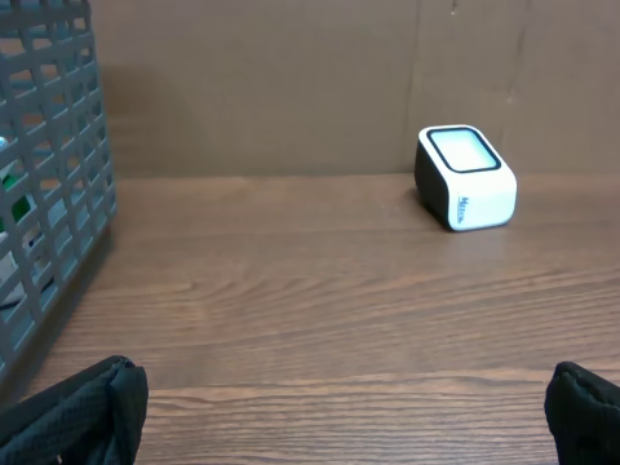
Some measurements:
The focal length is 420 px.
fingertips → the jar lid located at x=23, y=208 (cm)	28.1
